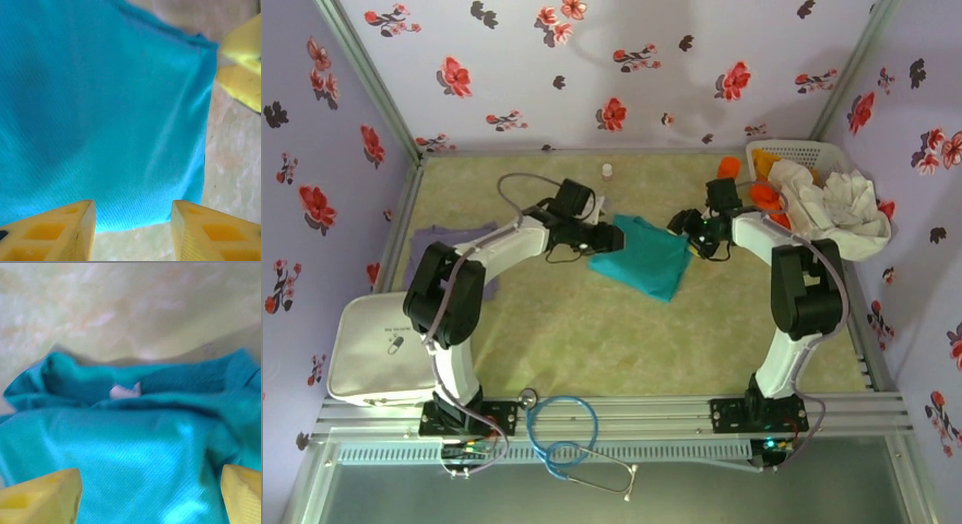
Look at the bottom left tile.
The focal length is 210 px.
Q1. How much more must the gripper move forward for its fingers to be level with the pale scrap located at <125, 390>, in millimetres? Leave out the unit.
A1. 67

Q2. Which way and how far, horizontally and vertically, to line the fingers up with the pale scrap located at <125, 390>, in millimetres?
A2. left 17, up 11

